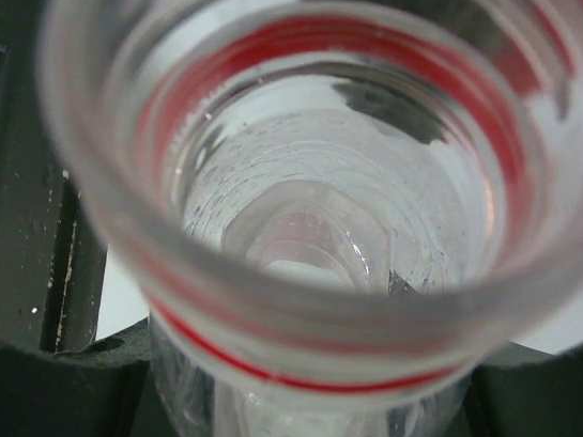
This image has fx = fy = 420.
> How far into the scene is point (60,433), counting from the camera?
I'd estimate 1.3in.
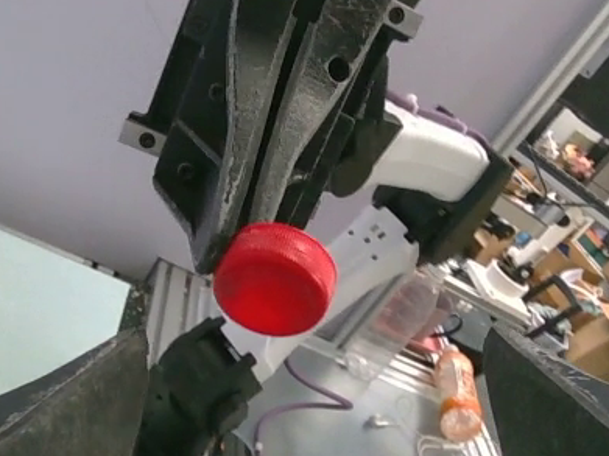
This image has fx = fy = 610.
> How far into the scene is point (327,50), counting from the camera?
I'd estimate 8.0in.
